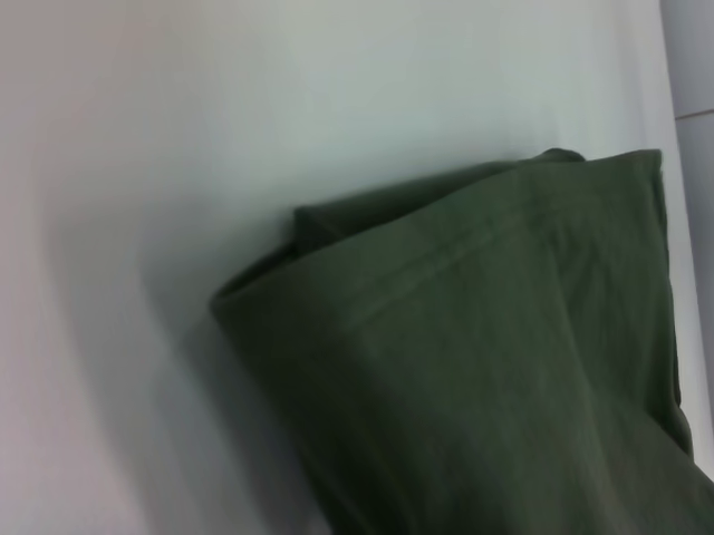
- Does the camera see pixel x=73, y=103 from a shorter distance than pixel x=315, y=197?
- Yes.
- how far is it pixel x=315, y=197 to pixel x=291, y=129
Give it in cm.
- A straight line from pixel x=315, y=197 to pixel x=291, y=129 would be 2.1 cm long.
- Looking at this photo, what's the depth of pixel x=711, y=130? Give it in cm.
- Along the camera's viewing axis, pixel x=711, y=130 is 68.5 cm out.
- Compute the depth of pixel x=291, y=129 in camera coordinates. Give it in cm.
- The distance from the camera to pixel x=291, y=129 is 20.0 cm.
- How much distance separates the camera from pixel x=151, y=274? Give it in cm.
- Pixel x=151, y=274 sits 15.7 cm from the camera.
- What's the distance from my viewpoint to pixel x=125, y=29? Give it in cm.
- The z-distance from the camera to pixel x=125, y=29 is 15.6 cm.
